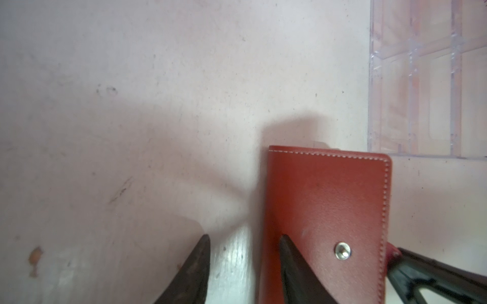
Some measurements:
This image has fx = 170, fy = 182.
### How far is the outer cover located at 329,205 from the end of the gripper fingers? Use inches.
2.0 inches

